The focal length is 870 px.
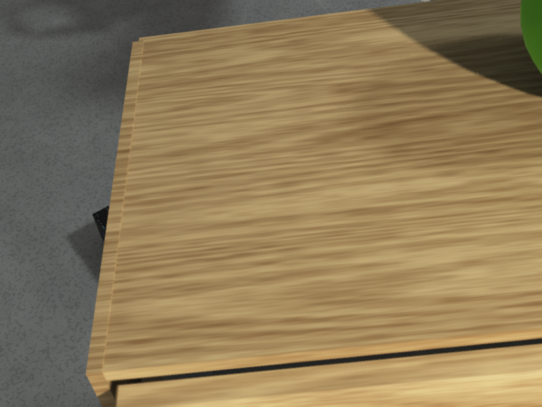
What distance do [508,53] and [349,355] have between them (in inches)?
6.75

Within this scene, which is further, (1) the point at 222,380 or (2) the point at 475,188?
(2) the point at 475,188

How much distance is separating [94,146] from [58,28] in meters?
0.27

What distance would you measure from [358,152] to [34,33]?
955mm

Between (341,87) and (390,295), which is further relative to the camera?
(341,87)

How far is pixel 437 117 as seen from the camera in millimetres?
364

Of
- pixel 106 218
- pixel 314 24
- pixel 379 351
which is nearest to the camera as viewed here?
pixel 379 351

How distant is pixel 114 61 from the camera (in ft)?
3.74

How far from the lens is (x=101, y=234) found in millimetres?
898

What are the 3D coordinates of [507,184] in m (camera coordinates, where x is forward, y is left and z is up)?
(0.332, -0.091, 0.007)

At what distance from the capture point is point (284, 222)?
0.33 metres

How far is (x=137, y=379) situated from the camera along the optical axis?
344 mm

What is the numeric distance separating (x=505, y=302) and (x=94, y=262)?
0.65 m

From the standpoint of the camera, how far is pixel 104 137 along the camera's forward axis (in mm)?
1032

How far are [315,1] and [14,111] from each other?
42.3cm

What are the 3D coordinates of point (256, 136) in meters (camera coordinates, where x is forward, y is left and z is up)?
(0.371, 0.006, 0.029)

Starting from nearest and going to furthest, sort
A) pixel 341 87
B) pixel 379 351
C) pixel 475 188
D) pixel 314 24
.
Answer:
pixel 379 351
pixel 475 188
pixel 341 87
pixel 314 24

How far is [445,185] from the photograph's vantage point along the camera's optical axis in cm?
33.6

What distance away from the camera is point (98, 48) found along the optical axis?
3.821 feet

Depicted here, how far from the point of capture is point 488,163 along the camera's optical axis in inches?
13.45

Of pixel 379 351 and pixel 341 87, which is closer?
pixel 379 351

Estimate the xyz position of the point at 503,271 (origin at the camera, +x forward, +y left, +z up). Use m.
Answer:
(0.304, -0.081, -0.024)

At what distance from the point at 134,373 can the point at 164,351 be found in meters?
0.01
